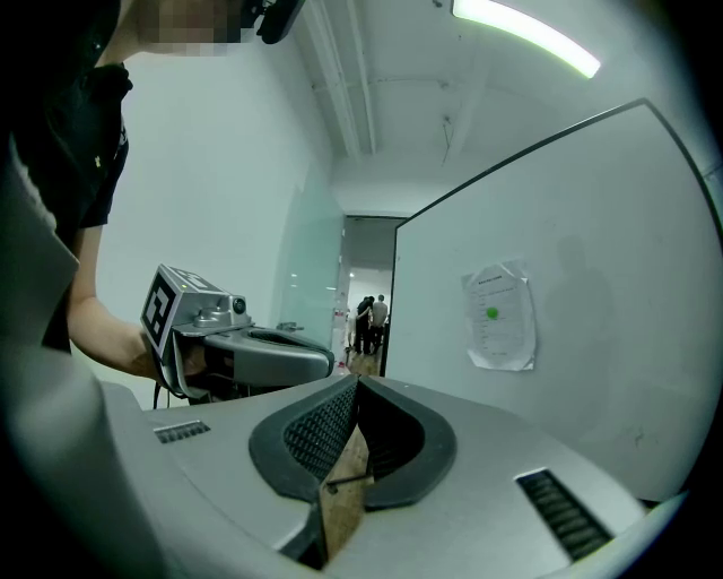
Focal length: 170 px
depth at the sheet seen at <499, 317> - 0.4 m
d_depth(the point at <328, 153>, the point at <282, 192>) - 0.7 m
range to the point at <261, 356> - 0.1 m
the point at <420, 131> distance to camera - 1.7 m
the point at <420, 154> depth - 2.0 m
